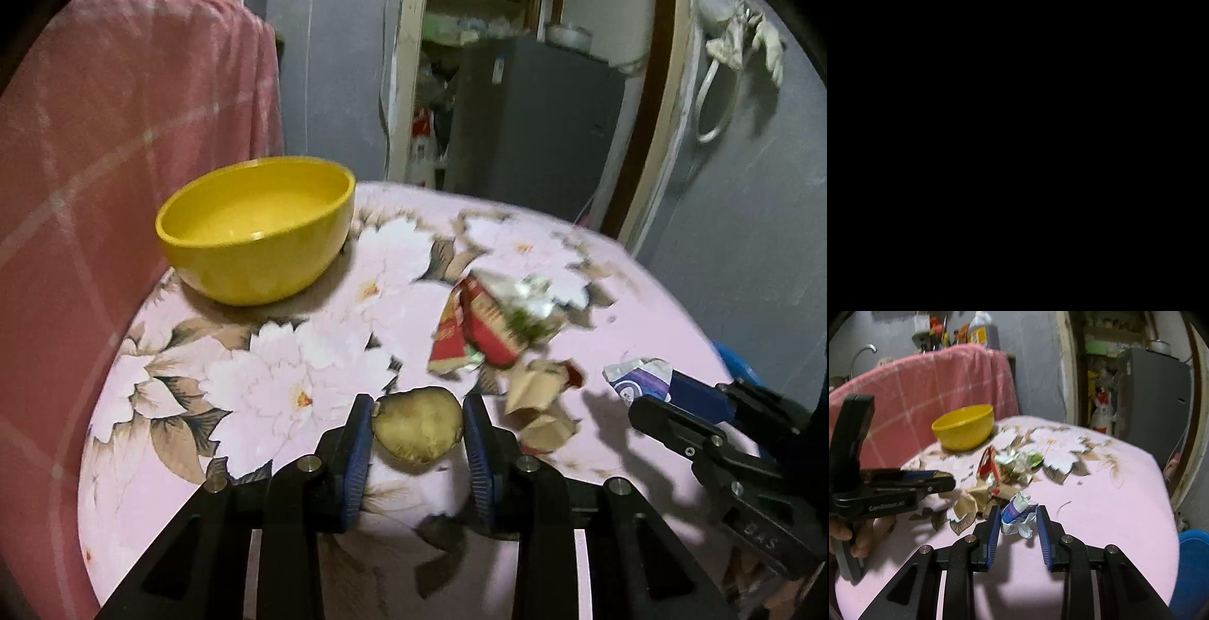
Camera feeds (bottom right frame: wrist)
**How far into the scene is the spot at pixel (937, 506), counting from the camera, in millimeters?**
Approx. 164 millimeters

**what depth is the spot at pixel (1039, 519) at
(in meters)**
Approx. 0.103 meters

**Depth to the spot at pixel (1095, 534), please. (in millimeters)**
Approx. 108 millimeters

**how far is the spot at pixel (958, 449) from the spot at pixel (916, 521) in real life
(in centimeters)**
Approx. 17.4 centimeters

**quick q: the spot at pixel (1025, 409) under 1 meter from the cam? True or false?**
True

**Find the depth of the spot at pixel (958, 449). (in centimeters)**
Approx. 28.4 centimeters

